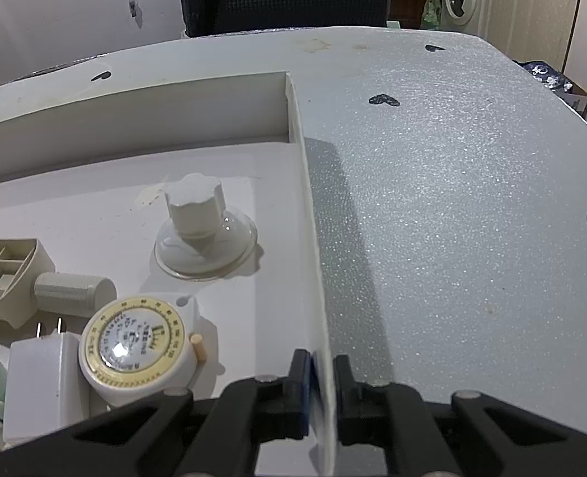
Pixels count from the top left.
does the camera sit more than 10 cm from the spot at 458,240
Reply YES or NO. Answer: YES
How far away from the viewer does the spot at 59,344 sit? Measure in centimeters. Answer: 14.9 cm
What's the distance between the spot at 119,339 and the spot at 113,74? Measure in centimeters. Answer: 41.2 cm
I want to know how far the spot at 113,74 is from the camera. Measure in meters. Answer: 0.453 m
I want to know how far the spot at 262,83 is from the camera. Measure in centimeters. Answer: 27.8 cm
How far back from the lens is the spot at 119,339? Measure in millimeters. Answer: 157 mm
